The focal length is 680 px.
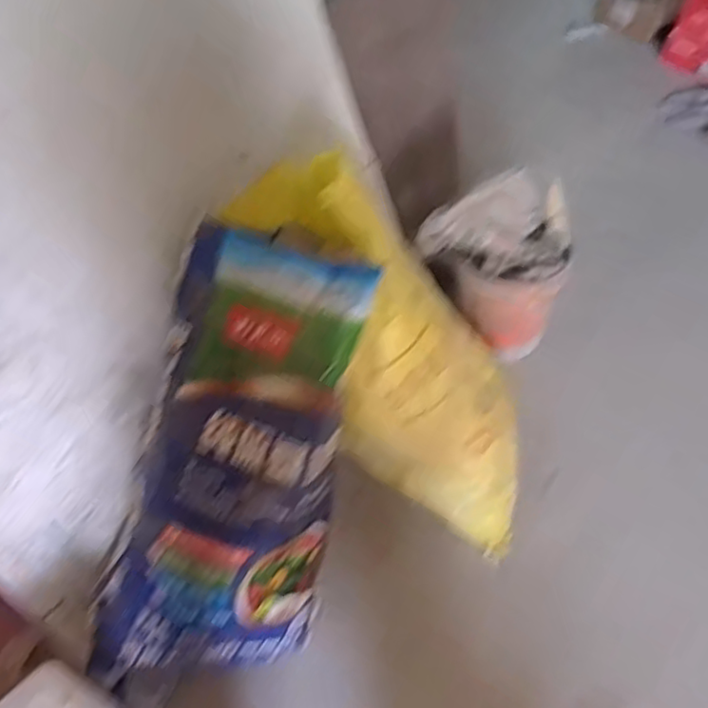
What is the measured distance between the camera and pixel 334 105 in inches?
61.80

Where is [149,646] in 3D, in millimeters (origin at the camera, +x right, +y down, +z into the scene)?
(-377, 540, 1257)

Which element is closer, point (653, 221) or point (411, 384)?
point (411, 384)

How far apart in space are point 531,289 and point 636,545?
0.698 m

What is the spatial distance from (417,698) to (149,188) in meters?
1.283

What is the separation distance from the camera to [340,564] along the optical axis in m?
1.718

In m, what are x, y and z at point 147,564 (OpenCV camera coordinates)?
(-0.377, 0.385, 1.241)

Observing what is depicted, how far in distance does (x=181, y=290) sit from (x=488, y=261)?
877 mm

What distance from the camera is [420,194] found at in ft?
7.319

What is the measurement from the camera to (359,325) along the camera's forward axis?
1.118 m

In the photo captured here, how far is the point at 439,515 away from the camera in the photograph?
63.23 inches

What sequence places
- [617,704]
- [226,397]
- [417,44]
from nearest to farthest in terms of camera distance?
[226,397] → [617,704] → [417,44]

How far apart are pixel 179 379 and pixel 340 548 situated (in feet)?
2.402

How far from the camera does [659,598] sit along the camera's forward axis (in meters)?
1.674

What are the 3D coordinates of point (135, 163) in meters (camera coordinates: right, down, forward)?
(-0.437, -0.380, 1.348)

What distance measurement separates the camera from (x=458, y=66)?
84.59 inches

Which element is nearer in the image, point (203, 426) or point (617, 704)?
point (203, 426)

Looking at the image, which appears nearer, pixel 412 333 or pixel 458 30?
pixel 412 333

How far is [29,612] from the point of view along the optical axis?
1.360 meters

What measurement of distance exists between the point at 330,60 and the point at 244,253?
2.065 ft

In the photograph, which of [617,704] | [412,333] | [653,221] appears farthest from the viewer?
[653,221]

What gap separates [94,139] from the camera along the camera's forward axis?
4.265ft

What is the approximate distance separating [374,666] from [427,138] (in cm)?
156.1
